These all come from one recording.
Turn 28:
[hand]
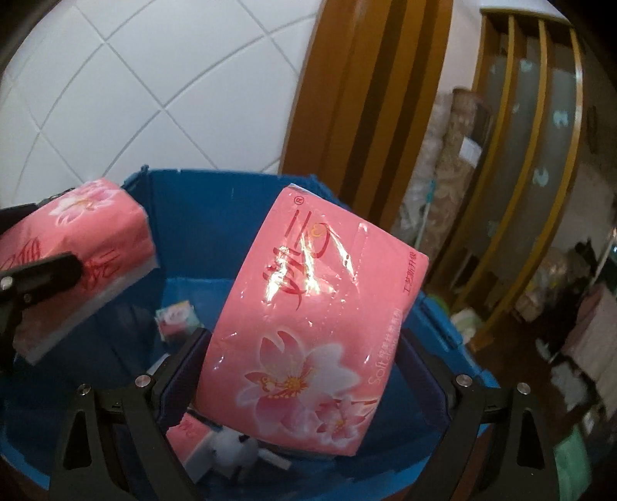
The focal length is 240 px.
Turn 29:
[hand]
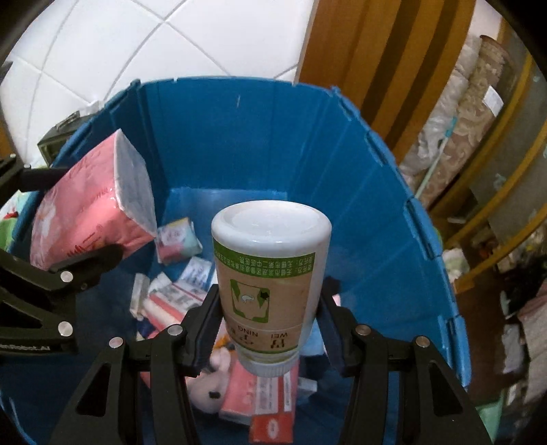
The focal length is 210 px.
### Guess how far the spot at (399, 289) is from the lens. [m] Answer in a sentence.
I'd estimate 0.164 m.

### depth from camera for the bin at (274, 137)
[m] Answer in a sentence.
It's about 0.412 m away.

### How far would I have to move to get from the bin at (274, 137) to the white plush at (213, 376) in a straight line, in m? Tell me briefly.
0.441 m or so.

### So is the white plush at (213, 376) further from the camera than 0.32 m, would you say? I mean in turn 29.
No.

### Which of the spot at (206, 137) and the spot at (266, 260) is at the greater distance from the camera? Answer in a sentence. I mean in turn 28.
That's the spot at (206, 137).

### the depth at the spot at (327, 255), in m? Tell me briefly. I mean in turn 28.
Maybe 0.103 m.

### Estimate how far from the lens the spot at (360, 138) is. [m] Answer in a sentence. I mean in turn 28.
The camera is 0.705 m from the spot at (360, 138).

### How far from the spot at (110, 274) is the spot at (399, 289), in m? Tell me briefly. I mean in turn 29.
Estimated: 0.354 m.

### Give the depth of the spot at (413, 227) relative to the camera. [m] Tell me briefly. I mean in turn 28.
Roughly 0.923 m.

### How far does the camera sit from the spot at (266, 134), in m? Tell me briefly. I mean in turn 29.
Roughly 0.407 m from the viewpoint.

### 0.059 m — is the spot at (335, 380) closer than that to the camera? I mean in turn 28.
No.

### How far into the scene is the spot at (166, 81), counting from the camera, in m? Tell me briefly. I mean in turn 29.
About 0.289 m from the camera.

